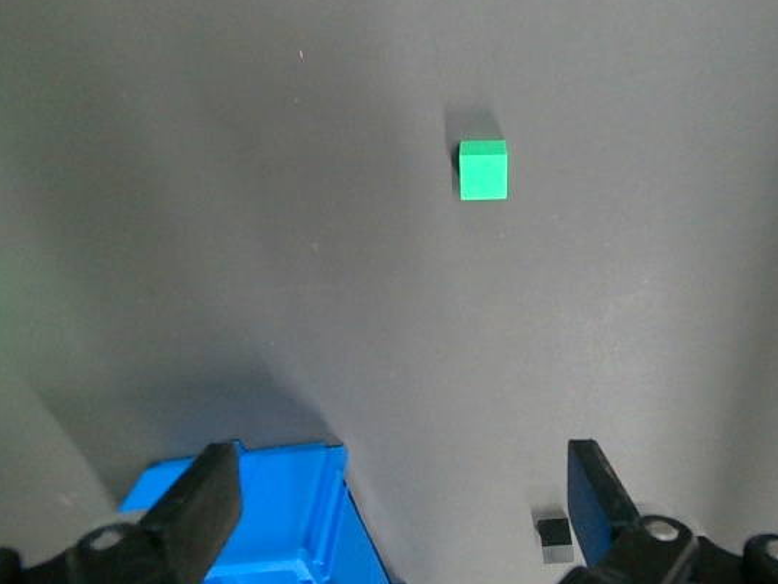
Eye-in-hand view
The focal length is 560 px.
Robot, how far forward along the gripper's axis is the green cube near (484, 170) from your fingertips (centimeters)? 25.8 centimeters
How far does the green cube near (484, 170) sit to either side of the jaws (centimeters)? 4.2 centimeters right
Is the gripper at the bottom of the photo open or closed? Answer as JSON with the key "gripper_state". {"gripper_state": "open"}
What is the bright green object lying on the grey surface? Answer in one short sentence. It is a small cube.
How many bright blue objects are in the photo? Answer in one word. One
